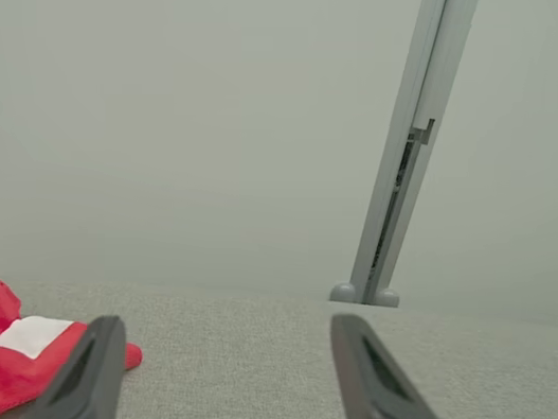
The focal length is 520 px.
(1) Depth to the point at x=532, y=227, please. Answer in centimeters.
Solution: 82.1 cm
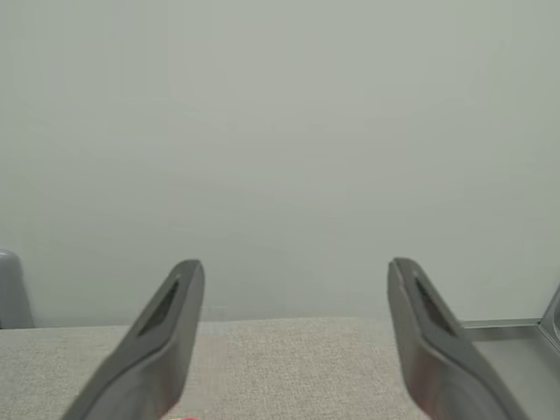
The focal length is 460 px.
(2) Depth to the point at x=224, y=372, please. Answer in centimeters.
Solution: 31.8 cm
